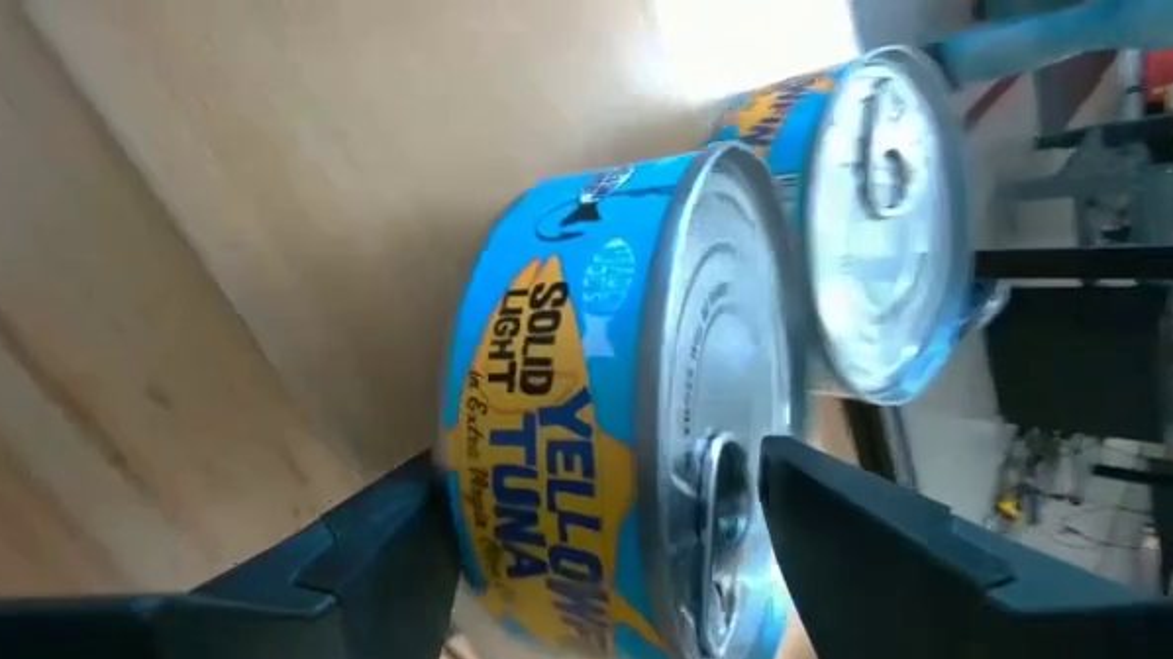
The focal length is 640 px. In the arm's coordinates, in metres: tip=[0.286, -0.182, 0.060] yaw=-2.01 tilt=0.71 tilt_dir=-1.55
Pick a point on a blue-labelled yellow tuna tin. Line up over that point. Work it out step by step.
Blue-labelled yellow tuna tin: pixel (622, 401)
Where the gripper would land: (625, 463)
Offset right in the picture ≈ -0.024 m
Offset up in the picture ≈ 0.016 m
Picture right, in the arm's axes = (cos(yaw), sin(yaw)) = (cos(-2.01), sin(-2.01)) = (-0.425, -0.905)
Picture up, in the arm's axes = (-sin(yaw), cos(yaw)) = (0.905, -0.425)
Move = offset right · picture right + offset up · picture up = -0.024 · (-0.425, -0.905) + 0.016 · (0.905, -0.425) = (0.025, 0.015) m
New position = tip + move = (0.286, -0.182) + (0.025, 0.015) = (0.311, -0.167) m
Distance to move = √(0.025² + 0.015²) = 0.029 m
Lined up before the move (within 0.02 m)? 0.029 ≥ 0.02, so no
